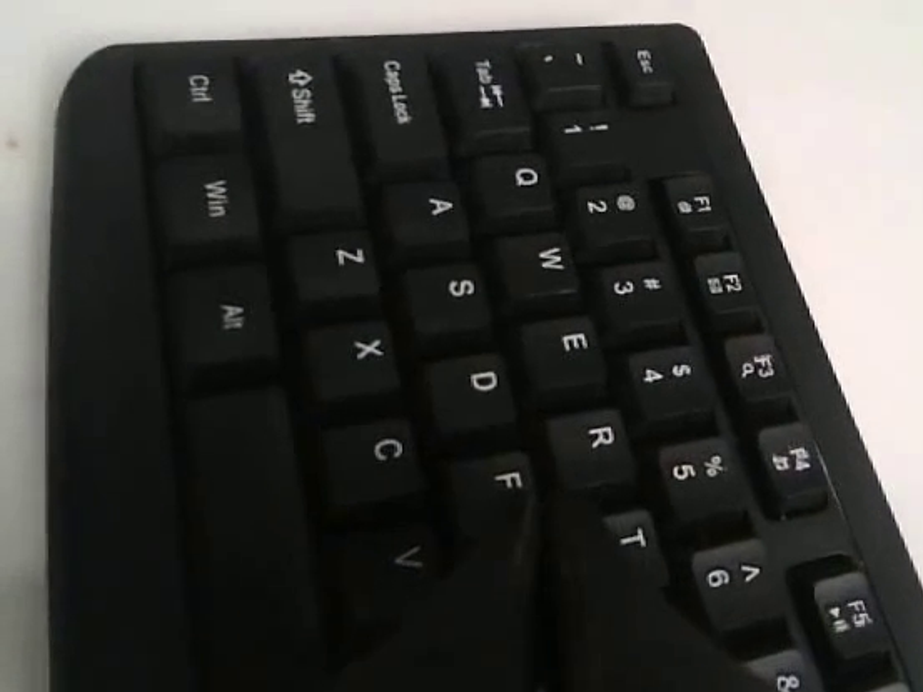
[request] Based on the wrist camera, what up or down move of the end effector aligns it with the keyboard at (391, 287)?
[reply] Up: 3.4 centimeters.
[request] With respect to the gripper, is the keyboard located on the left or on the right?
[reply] Left.
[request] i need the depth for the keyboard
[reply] 15.4 centimeters.
